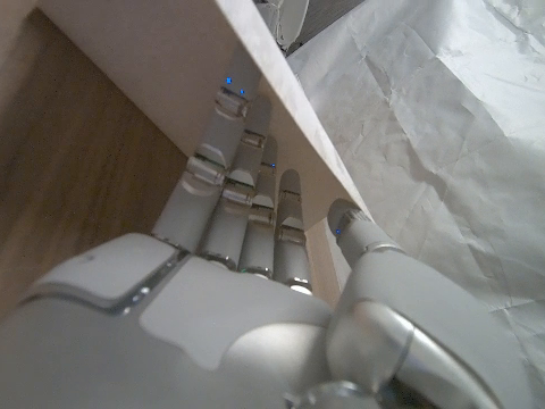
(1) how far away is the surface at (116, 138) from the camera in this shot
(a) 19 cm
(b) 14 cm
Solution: (b)
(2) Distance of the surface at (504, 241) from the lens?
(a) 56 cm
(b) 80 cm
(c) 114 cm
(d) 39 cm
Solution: (d)
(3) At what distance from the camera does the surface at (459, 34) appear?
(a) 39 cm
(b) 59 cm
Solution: (b)
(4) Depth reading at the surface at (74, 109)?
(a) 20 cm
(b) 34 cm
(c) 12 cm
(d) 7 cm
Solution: (c)
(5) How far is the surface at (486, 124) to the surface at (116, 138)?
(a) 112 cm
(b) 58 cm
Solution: (b)
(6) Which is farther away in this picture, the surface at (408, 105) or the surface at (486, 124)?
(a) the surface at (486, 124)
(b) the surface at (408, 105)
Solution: (b)
